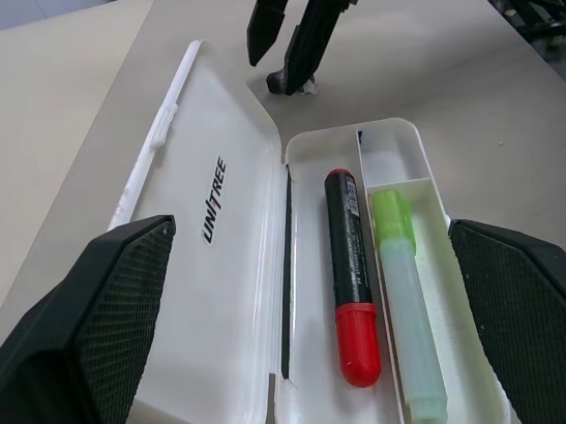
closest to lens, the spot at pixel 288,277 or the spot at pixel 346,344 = spot at pixel 346,344
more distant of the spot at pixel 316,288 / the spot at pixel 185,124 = spot at pixel 316,288
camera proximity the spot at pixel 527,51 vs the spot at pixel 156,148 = spot at pixel 156,148
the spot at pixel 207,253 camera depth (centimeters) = 17.8
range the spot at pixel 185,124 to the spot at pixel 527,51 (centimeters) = 28.8
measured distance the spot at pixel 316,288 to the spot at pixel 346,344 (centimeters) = 4.1
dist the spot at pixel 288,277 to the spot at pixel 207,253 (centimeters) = 6.1
